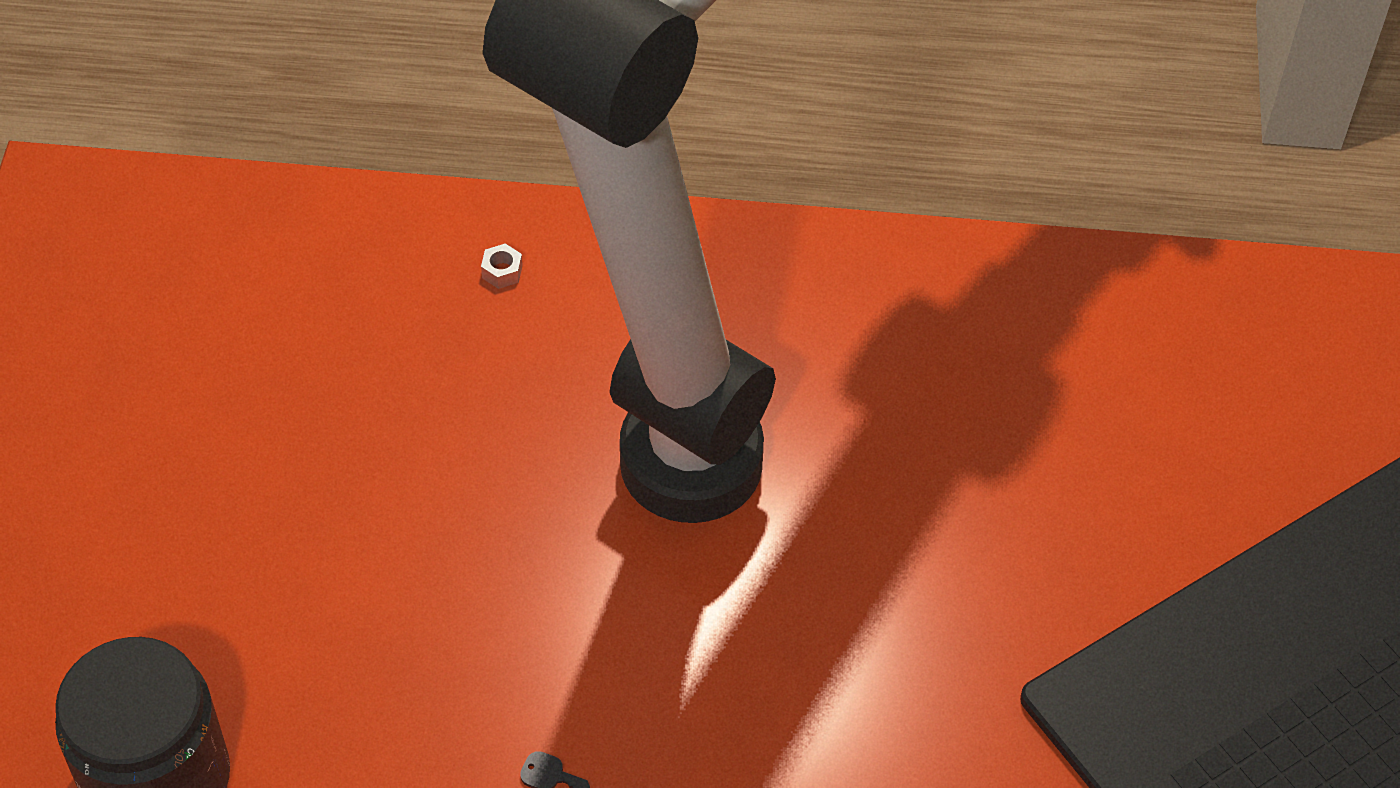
real distance the key at pixel 548,772 to the nut at pixel 499,257 = 0.40 m
distance camera to the nut at pixel 499,257 = 1.73 m
the key at pixel 548,772 z distance from camera = 1.51 m
lens-to-point 646,255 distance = 1.35 m
point 901,64 depth from viewpoint = 2.85 m
the jar at pixel 139,719 distance to camera = 1.41 m
deeper of point 1177,706 and point 938,155 = point 938,155
